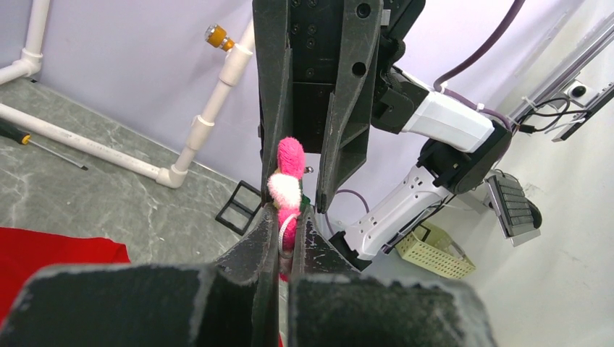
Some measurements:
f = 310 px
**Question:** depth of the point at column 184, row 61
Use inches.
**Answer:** 27.4 inches

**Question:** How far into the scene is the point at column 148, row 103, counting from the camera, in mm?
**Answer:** 744 millimetres

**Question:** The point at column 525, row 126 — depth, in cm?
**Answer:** 67.3 centimetres

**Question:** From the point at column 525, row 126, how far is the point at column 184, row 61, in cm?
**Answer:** 76.5 centimetres

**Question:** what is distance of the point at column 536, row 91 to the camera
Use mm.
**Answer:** 733 millimetres

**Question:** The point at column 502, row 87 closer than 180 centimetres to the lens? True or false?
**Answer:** True

